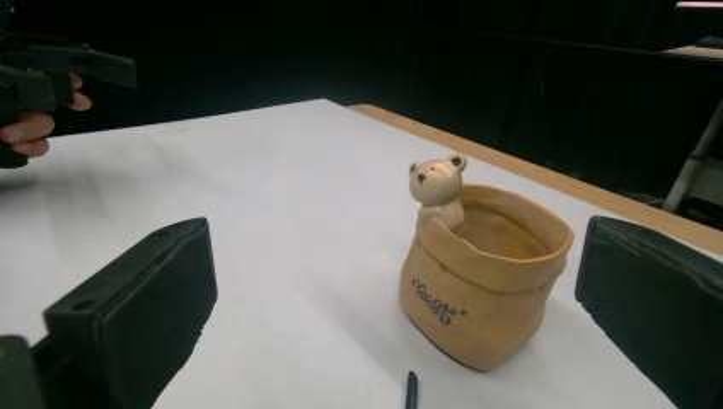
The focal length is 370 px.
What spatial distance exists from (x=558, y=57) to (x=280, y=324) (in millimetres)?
1139

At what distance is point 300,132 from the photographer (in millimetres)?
530

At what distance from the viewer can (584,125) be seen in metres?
1.818

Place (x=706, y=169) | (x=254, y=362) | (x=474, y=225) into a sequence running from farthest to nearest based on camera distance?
(x=706, y=169)
(x=474, y=225)
(x=254, y=362)

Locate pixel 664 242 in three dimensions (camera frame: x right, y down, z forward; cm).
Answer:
(5.9, 0.7, 7.1)

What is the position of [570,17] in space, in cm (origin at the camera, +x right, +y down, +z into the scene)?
(82.4, -73.4, 144.7)

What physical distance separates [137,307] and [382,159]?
0.409 m

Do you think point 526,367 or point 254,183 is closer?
point 526,367

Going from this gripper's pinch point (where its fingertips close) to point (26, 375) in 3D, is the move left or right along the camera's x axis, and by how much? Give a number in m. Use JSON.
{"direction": "left", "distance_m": 0.050}

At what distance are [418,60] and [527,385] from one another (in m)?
1.470

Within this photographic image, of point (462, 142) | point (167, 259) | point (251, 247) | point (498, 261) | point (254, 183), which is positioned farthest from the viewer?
point (462, 142)

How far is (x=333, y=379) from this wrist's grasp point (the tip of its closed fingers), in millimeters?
123

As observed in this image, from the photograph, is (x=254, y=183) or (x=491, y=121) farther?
(x=491, y=121)

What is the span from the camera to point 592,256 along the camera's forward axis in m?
0.081

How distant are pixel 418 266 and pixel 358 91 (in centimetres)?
130.9

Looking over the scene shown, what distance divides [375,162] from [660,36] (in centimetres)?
170.0

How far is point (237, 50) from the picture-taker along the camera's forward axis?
103.1cm

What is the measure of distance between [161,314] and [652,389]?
0.248 metres

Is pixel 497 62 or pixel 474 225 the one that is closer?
pixel 474 225

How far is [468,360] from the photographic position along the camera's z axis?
0.198 m

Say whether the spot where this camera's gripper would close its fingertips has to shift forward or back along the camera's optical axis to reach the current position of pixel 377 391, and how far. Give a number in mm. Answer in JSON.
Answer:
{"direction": "forward", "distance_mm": 79}

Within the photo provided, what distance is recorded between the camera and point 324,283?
260 millimetres

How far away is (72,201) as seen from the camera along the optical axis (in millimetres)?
338

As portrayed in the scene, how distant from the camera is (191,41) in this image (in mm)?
937

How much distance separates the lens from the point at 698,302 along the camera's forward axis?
2.38 inches

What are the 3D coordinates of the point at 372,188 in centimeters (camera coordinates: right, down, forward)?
(1.2, -1.7, 39.1)

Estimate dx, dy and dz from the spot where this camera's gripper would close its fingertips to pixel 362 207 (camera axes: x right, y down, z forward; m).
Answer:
(-0.007, -0.004, 0.242)
